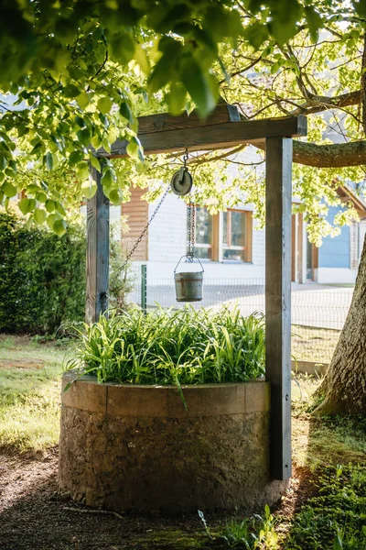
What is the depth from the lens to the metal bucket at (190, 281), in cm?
507.0
